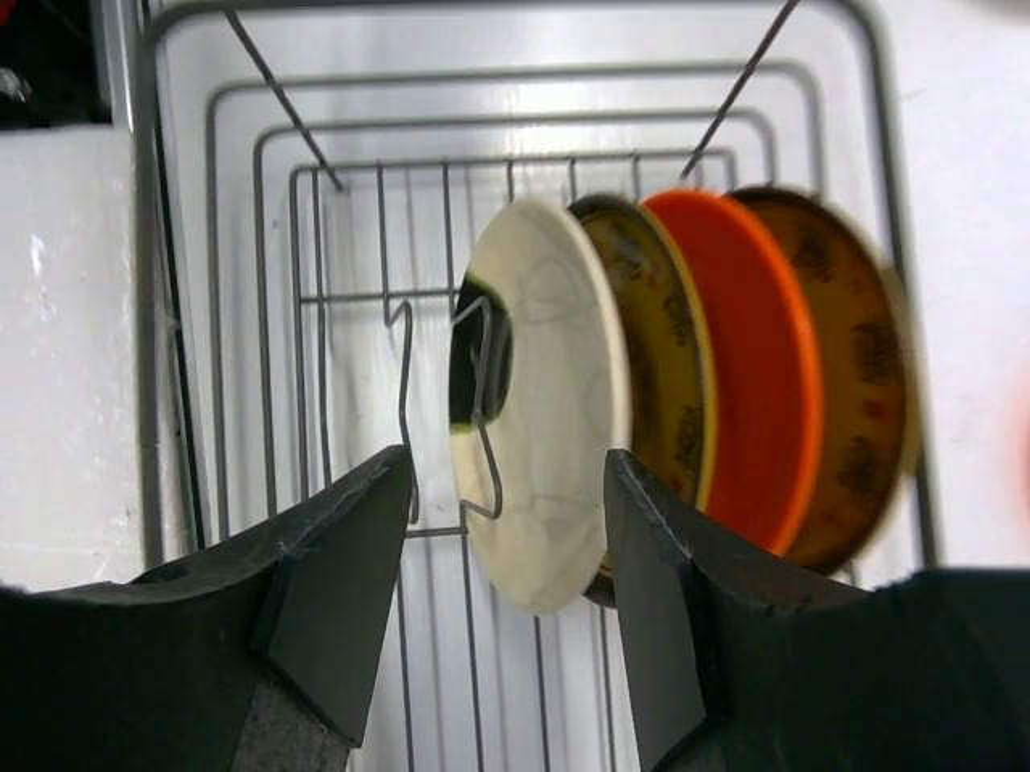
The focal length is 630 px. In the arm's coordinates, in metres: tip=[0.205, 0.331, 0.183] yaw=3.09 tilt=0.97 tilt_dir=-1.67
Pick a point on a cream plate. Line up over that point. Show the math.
Cream plate: at (552, 264)
Where the gripper would land: (495, 453)
Offset right in the image ≈ 0.017 m
Offset up in the image ≈ 0.061 m
Image right, in the arm's axes = (cos(yaw), sin(yaw)) = (cos(3.09), sin(3.09)) = (-0.999, 0.052)
Image up, in the arm's axes = (-sin(yaw), cos(yaw)) = (-0.052, -0.999)
Move = offset right × image right + offset up × image up = 0.017 × (-0.999, 0.052) + 0.061 × (-0.052, -0.999) = (-0.020, -0.060) m
Target = tip + move = (0.205, 0.331) + (-0.020, -0.060) = (0.185, 0.271) m
Length of the move = √((-0.020)² + (-0.060)²) = 0.063 m
Lined up to begin with (within 0.02 m)? 0.063 ≥ 0.02, so no
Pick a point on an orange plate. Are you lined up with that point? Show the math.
Orange plate: at (760, 320)
Where the gripper would land: (495, 453)
Offset right in the image ≈ 0.076 m
Offset up in the image ≈ 0.041 m
Image right, in the arm's axes = (cos(yaw), sin(yaw)) = (cos(3.09), sin(3.09)) = (-0.999, 0.052)
Image up, in the arm's axes = (-sin(yaw), cos(yaw)) = (-0.052, -0.999)
Move = offset right × image right + offset up × image up = 0.076 × (-0.999, 0.052) + 0.041 × (-0.052, -0.999) = (-0.078, -0.037) m
Target = tip + move = (0.205, 0.331) + (-0.078, -0.037) = (0.127, 0.294) m
Length of the move = √((-0.078)² + (-0.037)²) = 0.086 m
Lined up (within 0.02 m)? 0.086 ≥ 0.02, so no
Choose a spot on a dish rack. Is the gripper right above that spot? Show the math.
Dish rack: at (309, 256)
Where the gripper would land: (495, 453)
Offset right in the image ≈ -0.091 m
Offset up in the image ≈ 0.095 m
Image right, in the arm's axes = (cos(yaw), sin(yaw)) = (cos(3.09), sin(3.09)) = (-0.999, 0.052)
Image up, in the arm's axes = (-sin(yaw), cos(yaw)) = (-0.052, -0.999)
Move = offset right × image right + offset up × image up = -0.091 × (-0.999, 0.052) + 0.095 × (-0.052, -0.999) = (0.086, -0.100) m
Target = tip + move = (0.205, 0.331) + (0.086, -0.100) = (0.291, 0.231) m
Length of the move = √(0.086² + (-0.100)²) = 0.132 m
Lined up (within 0.02 m)? 0.132 ≥ 0.02, so no
